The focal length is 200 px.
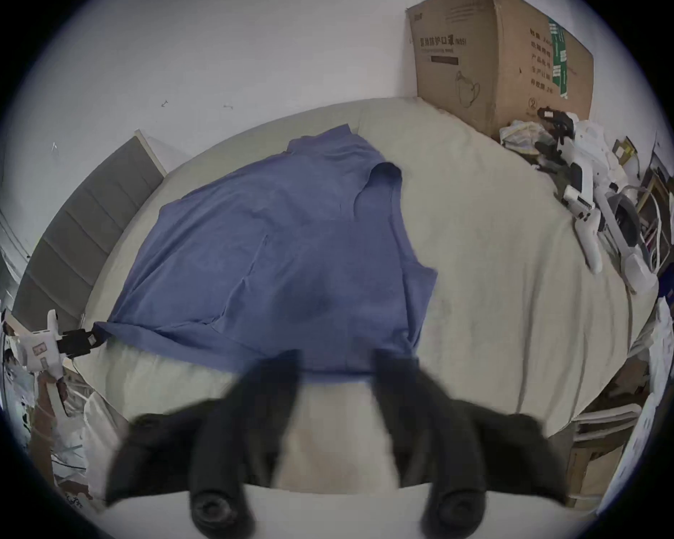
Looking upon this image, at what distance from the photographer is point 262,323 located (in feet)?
0.662

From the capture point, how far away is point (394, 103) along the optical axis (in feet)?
2.047

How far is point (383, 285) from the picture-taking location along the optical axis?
0.203m

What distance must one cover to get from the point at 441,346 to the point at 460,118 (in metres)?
0.722

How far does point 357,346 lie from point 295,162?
37.3cm

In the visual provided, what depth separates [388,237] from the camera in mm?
238

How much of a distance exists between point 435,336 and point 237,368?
197 millimetres

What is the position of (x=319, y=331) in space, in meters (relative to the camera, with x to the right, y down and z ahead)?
(-0.016, 0.059, 0.186)

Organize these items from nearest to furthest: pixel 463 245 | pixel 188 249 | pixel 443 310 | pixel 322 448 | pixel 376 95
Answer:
pixel 322 448 < pixel 443 310 < pixel 463 245 < pixel 188 249 < pixel 376 95

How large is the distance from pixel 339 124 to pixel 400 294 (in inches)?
22.86

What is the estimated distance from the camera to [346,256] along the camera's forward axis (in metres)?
0.232

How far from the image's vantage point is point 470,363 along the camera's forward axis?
0.145 m

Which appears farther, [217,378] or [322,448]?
[217,378]

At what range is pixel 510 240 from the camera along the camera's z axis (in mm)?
203

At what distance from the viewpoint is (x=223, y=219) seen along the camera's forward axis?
325 mm

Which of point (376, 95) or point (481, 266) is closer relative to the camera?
point (481, 266)

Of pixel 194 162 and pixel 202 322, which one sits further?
pixel 194 162

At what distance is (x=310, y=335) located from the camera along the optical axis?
7.28 inches

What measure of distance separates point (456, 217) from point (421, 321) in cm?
15.7

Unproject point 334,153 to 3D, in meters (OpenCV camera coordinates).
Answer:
(-0.006, -0.243, 0.385)

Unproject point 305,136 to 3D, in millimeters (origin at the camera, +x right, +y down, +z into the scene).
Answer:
(-87, -367, 480)

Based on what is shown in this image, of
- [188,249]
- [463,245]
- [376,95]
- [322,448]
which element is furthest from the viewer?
[376,95]

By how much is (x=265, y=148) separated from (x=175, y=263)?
0.432 meters
